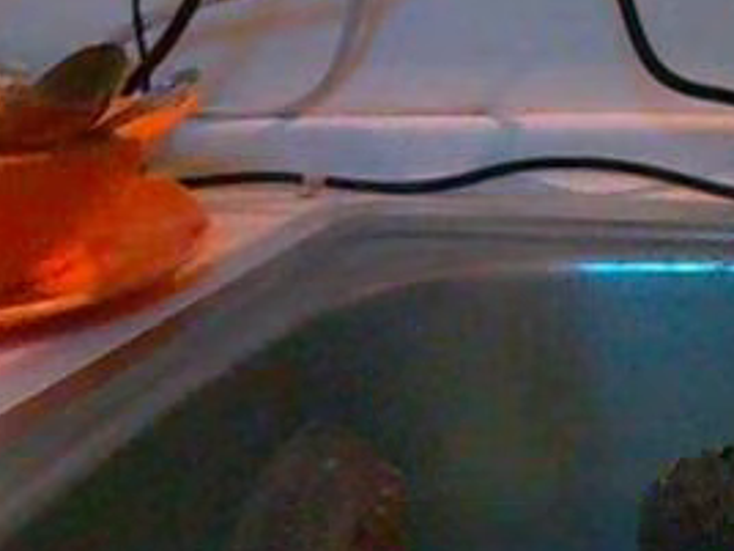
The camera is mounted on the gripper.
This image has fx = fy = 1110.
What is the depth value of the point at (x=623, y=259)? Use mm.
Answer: Around 424 millimetres.
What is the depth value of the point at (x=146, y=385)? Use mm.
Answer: Around 333 millimetres.
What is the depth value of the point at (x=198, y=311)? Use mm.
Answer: Around 397 millimetres.
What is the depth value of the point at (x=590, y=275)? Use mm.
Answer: Around 427 millimetres.
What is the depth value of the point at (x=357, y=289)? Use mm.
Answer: Around 418 millimetres.
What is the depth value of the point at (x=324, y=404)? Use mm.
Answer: Around 395 millimetres.
